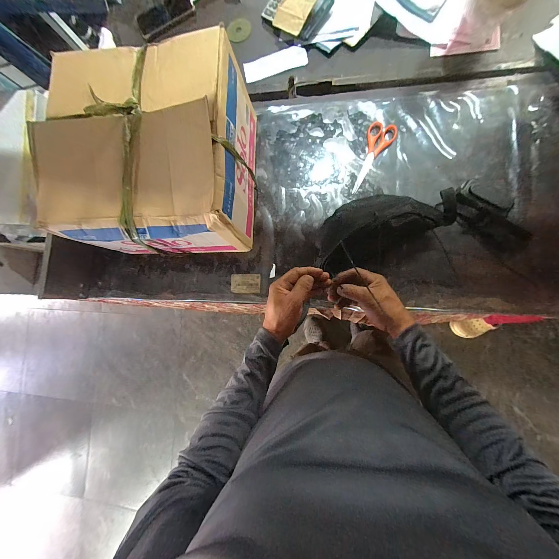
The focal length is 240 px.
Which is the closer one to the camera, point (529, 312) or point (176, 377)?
point (529, 312)

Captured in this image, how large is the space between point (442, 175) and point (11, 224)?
0.97 m

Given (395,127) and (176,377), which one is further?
(176,377)

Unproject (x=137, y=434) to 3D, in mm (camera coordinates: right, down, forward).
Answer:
(-916, 1004, 1529)

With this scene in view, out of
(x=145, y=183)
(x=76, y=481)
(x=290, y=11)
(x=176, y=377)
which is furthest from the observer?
(x=76, y=481)

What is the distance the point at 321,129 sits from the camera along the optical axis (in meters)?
0.60

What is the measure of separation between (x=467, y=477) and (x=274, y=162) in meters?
0.65

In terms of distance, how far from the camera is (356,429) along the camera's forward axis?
0.788 feet

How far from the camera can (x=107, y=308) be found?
1.61 m

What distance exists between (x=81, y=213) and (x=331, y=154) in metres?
0.56

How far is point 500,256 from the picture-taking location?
0.51 m

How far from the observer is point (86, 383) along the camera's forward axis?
1.64 m

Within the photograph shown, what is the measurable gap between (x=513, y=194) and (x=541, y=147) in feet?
0.40

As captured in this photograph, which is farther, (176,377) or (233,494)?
(176,377)

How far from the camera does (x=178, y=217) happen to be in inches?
16.86

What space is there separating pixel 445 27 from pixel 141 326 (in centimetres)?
190.2

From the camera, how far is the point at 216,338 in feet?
4.87

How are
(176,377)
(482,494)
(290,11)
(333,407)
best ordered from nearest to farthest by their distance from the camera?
(482,494)
(333,407)
(290,11)
(176,377)

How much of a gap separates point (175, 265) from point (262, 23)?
2.303 feet

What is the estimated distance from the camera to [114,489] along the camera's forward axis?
1522 millimetres

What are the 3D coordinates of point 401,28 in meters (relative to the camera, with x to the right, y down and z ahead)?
(0.300, -0.616, 0.581)

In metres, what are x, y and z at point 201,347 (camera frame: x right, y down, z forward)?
(-0.488, 0.426, 1.485)

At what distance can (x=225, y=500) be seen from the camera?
19.9 cm
